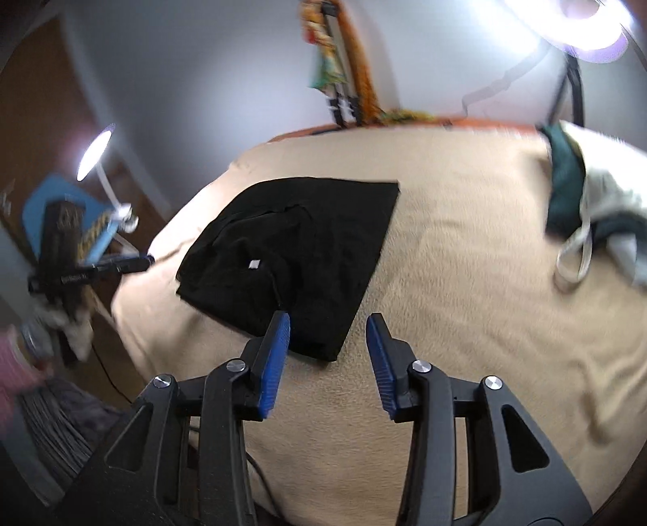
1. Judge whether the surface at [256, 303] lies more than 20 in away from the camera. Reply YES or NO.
NO
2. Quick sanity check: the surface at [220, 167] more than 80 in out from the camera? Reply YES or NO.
NO
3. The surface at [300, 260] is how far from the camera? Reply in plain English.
About 8.2 in from the camera.
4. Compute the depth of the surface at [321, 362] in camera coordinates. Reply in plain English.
I'd estimate 5.7 in.
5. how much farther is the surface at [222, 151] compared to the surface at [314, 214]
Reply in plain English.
That's about 24.4 in.
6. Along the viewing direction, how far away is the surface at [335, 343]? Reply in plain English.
Estimated at 5.8 in.
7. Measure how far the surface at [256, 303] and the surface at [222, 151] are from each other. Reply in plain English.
Close to 34.8 in.
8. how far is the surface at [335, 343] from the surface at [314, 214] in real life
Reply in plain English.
About 5.5 in.
